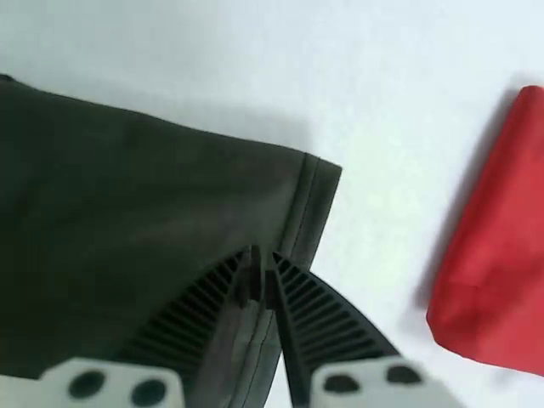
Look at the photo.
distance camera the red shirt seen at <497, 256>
0.197 m
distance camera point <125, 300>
0.201 m
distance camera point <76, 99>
0.188 m
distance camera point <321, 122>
0.198 m
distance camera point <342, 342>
0.088 m
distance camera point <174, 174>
0.191 m
